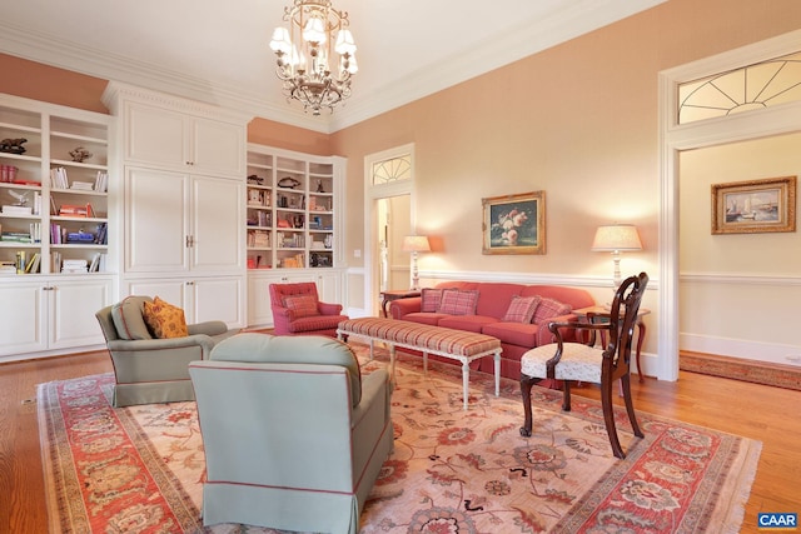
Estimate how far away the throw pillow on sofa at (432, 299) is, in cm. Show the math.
Opposite edges: (431, 288), (431, 312)
Real size ≈ 31.1 cm
Apparent size = 312 - 288 = 24 px
Focal length ≈ 410 px
Depth = focal length · real size / apparent size = 410 · 31.1 / 24 = 531.3 cm
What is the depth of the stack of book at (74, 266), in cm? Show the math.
Opposite edges: (61, 266), (87, 266)
Real size ≈ 30.4 cm
Apparent size = 87 - 61 = 26 px
Depth = focal length · real size / apparent size = 410 · 30.4 / 26 = 479.4 cm
